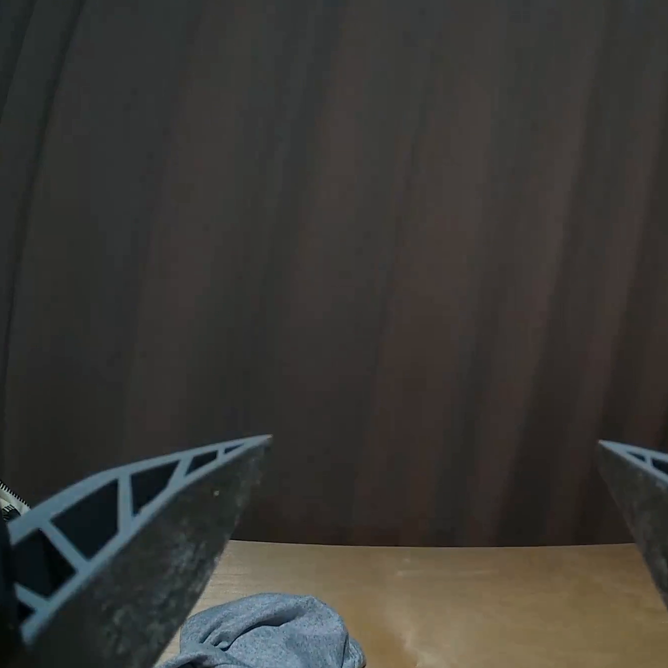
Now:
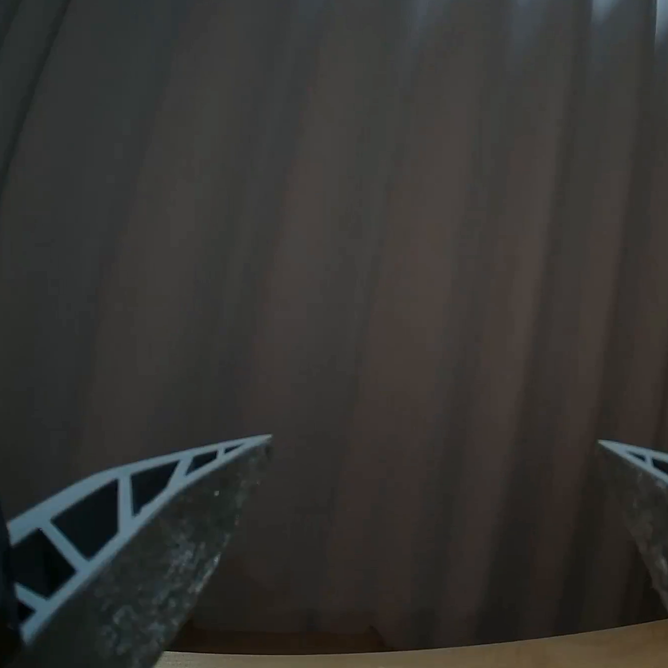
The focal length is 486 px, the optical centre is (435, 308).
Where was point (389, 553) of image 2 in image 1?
[414, 475]
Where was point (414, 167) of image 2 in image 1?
[445, 103]
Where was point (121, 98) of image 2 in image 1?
[158, 36]
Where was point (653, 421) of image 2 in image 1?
out of view
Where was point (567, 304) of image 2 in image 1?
[593, 244]
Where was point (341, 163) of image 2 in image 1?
[373, 99]
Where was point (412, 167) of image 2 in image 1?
[443, 103]
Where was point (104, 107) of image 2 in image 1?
[142, 45]
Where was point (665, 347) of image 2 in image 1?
out of view
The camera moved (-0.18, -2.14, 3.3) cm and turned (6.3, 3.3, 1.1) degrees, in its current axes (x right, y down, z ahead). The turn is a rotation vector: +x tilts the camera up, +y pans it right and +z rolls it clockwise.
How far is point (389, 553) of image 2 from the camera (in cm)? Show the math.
Same point in image 1: (414, 475)
Lens distortion: too large to triangulate
Depth by eye ≈ 97.3 cm
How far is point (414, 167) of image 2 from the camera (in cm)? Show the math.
Same point in image 1: (445, 103)
Lens distortion: small
With the camera's turn undone = (445, 103) rotated by (-6.3, -3.3, -1.1) degrees = (414, 163)
Shift in y = 163 − 167 = -4 px, too small to triangulate
Depth by eye ≈ 100.4 cm
